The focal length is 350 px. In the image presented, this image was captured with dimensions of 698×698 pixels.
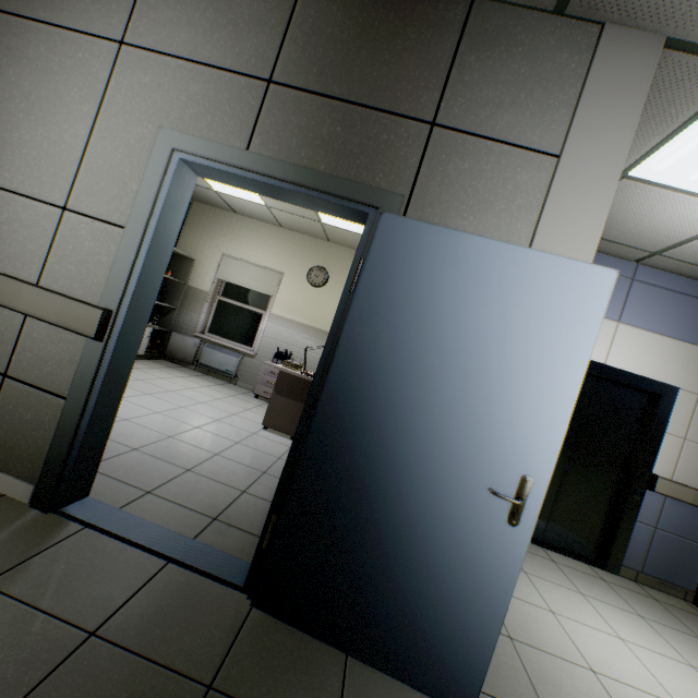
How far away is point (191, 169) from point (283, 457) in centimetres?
293

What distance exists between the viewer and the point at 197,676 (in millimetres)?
1320

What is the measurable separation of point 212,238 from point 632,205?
22.3 feet

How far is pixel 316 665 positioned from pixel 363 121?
103 inches

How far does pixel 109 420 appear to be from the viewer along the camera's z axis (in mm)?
2059

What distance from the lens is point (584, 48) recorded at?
5.76 ft

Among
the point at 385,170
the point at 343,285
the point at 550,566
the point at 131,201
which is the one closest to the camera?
the point at 385,170

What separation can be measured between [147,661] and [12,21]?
135 inches

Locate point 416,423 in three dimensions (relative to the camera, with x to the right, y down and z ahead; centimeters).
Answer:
(31, 35, 161)

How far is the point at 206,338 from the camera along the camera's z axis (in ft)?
23.3

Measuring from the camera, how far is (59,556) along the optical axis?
1.64 meters

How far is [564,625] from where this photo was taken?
2467 millimetres

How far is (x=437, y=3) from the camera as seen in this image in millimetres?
1834

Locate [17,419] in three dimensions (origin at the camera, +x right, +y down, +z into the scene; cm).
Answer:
(-186, 39, 196)

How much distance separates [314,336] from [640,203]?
5152mm

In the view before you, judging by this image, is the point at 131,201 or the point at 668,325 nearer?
the point at 131,201

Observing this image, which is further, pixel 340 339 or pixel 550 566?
pixel 550 566

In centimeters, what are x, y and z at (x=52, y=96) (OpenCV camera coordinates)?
(-171, -146, 202)

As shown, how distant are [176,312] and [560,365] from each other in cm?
703

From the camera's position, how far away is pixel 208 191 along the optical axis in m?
6.29

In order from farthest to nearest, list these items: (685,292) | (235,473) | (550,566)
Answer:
(685,292), (550,566), (235,473)

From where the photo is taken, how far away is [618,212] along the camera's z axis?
10.2ft
